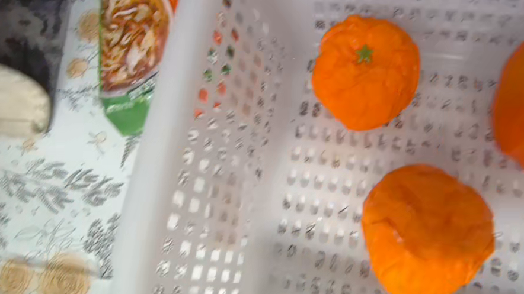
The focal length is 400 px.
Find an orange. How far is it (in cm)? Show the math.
Location: (429, 222)
Opposite edges: (383, 286), (461, 183)
Size in the image = √((461 − 383)² + (286 − 183)²) = 129 px
Real size ≈ 6.4 cm
Depth = focal length × real size ÷ size in the image = 400 × 6.4 ÷ 129 = 19.8 cm
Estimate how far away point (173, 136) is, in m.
0.19
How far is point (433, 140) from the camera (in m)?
0.27
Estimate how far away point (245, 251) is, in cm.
25.3
